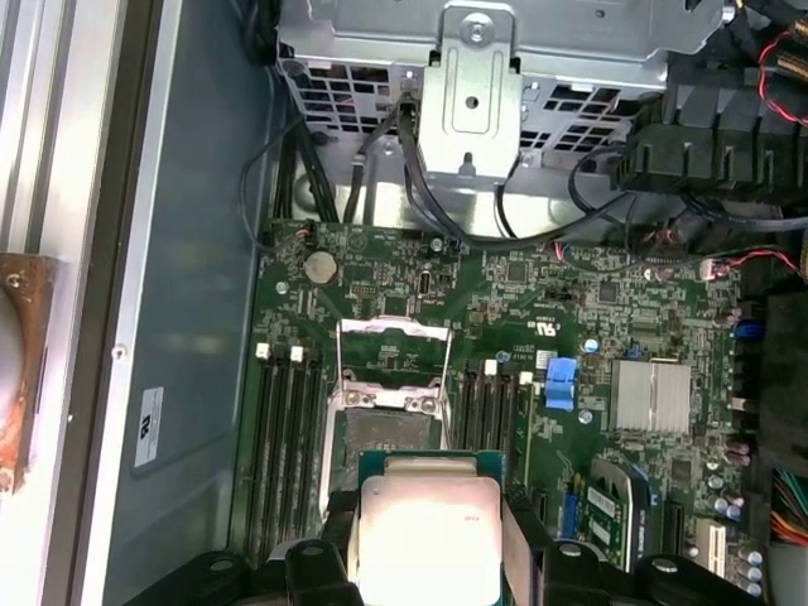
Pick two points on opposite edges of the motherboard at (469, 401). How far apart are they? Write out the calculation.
Actual size ~ 30.0 cm
Endpoints: (244, 389), (730, 415)
Size in the image = sqrt((730 - 244)**2 + (415 - 389)**2) = 487 px
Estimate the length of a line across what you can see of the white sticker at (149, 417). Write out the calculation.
Actual size ~ 3.0 cm
Endpoints: (144, 463), (153, 389)
Size in the image = sqrt((153 - 144)**2 + (463 - 389)**2) = 75 px
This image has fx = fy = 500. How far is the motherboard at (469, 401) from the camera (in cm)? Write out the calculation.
Depth = focal length * actual size / size in the image = 500 * 30.0 / 487 = 30.8 cm
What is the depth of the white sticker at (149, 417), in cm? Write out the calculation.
Depth = focal length * actual size / size in the image = 500 * 3.0 / 75 = 20.0 cm
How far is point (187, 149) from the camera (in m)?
0.212
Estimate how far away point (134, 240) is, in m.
0.166
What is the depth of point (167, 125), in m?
0.172
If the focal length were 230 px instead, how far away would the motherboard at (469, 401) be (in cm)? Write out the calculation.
Depth = focal length * actual size / size in the image = 230 * 30.0 / 487 = 14.2 cm
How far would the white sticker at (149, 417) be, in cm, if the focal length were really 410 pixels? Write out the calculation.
Depth = focal length * actual size / size in the image = 410 * 3.0 / 75 = 16.4 cm
